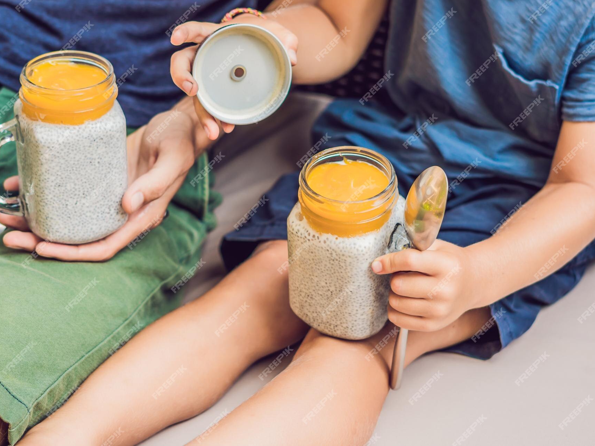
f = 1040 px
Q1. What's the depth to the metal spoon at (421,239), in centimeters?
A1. Looks like 67.3 cm.

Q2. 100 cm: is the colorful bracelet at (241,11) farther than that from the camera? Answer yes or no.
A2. No.

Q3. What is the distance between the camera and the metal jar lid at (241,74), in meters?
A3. Somewhere near 0.762 m.

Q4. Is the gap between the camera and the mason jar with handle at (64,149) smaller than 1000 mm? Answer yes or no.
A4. Yes.

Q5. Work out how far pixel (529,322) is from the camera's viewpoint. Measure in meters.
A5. The camera is 0.809 m from pixel (529,322).

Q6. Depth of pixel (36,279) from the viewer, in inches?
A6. Pixel (36,279) sits about 30.1 in away.

